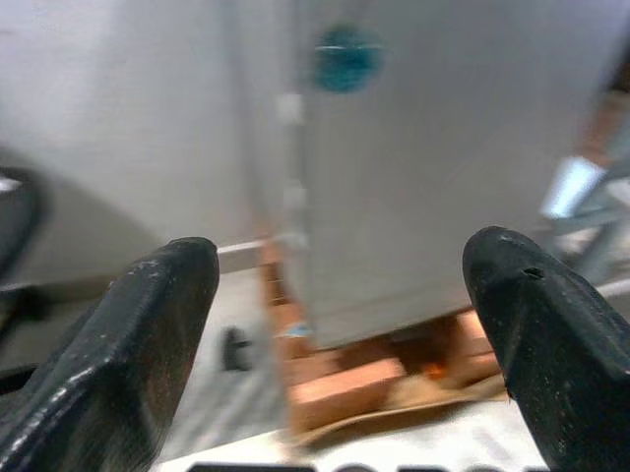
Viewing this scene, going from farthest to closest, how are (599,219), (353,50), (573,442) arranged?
1. (599,219)
2. (353,50)
3. (573,442)

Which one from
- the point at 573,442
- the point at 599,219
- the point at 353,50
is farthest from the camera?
the point at 599,219

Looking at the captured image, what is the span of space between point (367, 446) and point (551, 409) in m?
0.853

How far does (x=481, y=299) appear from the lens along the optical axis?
0.291 ft

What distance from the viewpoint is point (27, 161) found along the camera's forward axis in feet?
2.805

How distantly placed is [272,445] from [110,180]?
2.258 ft

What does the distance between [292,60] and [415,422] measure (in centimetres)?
76.7

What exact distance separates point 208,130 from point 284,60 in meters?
0.576

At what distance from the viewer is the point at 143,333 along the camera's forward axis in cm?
6.2

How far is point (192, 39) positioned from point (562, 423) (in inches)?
37.05

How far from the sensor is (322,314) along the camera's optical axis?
2.269 feet

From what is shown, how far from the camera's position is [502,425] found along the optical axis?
2.761 ft

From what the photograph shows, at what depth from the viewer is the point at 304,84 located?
42.0 cm

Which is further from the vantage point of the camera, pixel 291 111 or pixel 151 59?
pixel 151 59

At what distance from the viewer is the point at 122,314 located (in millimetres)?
63

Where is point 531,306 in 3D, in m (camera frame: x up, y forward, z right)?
(-0.013, 0.072, 0.039)

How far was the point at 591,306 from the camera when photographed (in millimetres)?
65

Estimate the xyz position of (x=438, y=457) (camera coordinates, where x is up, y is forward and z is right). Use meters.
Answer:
(-0.448, 0.796, 0.245)

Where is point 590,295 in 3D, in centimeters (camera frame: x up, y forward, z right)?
(-1.0, 6.7, 4.7)

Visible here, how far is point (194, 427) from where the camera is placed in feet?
2.764

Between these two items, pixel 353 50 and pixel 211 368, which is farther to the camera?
pixel 211 368

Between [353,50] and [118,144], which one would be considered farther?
[118,144]

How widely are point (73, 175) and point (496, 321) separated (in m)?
1.013
